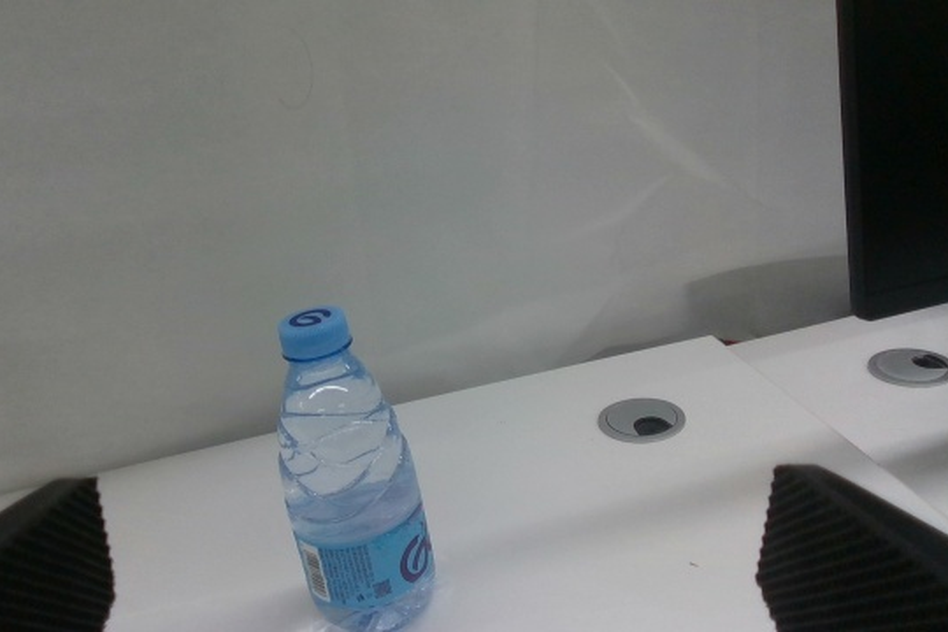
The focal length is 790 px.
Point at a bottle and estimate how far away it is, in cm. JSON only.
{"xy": [346, 466], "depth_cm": 37.2}
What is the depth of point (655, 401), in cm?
57.7
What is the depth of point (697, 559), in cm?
41.8
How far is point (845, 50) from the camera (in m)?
0.426
